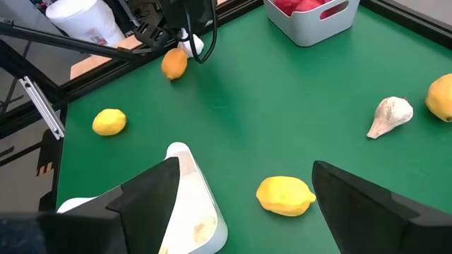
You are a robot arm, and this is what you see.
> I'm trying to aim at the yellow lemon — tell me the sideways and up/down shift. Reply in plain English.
Adjust 57 mm right and 115 mm down.
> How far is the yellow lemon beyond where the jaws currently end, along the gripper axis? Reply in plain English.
That'd be 130 mm.
